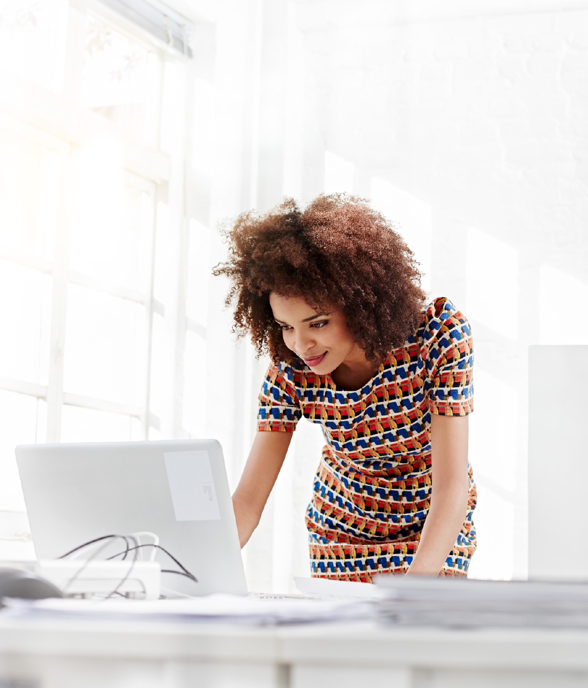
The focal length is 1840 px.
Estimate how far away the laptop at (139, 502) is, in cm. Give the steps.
Edge pixels: (27, 516), (235, 516)
Physical span ~ 25.9 cm
Span in pixels = 235 - 27 = 208 px
Depth = focal length * physical span / span in pixels = 1840 * 25.9 / 208 = 229.1 cm
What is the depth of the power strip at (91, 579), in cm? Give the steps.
Edge pixels: (37, 574), (160, 577)
Physical span ~ 13.0 cm
Span in pixels = sqrt((160 - 37)**2 + (577 - 574)**2) = 123 px
Depth = focal length * physical span / span in pixels = 1840 * 13.0 / 123 = 194.5 cm
